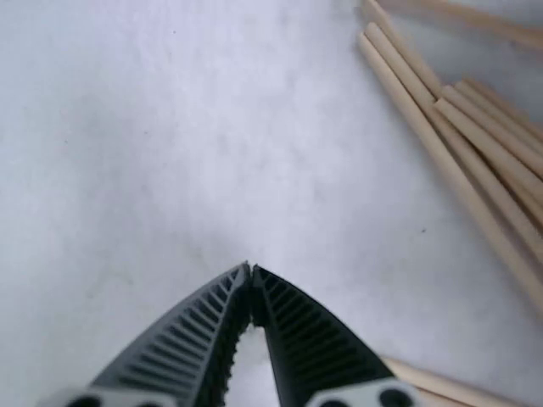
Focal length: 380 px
So how far away from us is the spot at pixel (517,51) in this picture?
=> 15.5 centimetres.
So how far away from us is the spot at pixel (224,303) in this picture?
=> 10.8 centimetres.
So how far away from us is the spot at pixel (35,296) in this picture?
=> 19.2 centimetres.
So how far away from us is the spot at pixel (108,315) in this picture?
=> 18.2 centimetres.
